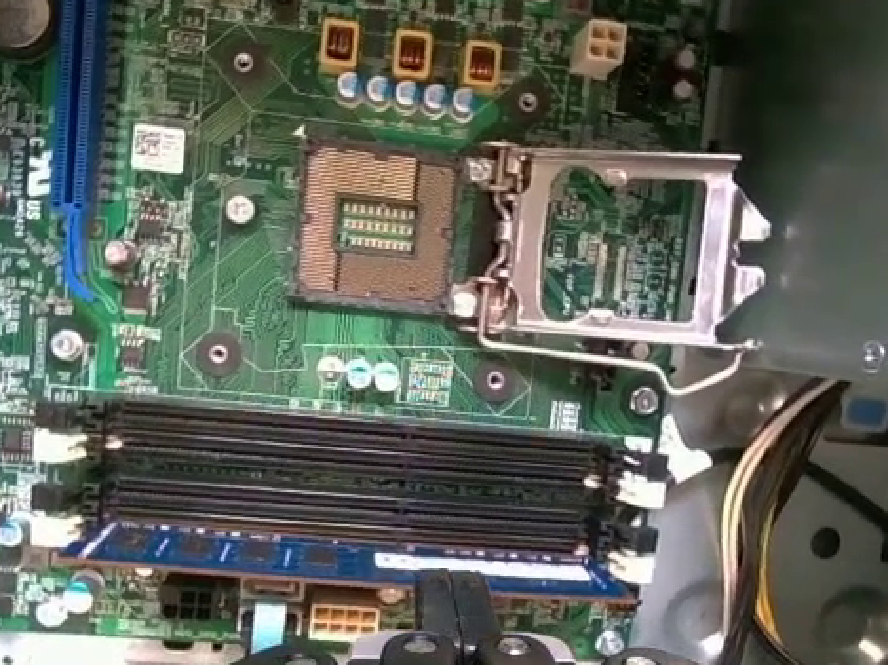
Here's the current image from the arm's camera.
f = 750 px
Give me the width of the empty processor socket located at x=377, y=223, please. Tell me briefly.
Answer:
I'd estimate 39 millimeters.
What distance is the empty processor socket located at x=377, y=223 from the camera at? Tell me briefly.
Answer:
About 199 millimeters from the camera.
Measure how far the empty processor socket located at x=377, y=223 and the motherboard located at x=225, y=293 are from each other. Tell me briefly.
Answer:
About 44 millimeters.
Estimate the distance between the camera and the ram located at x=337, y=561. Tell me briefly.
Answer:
Roughly 184 millimeters.
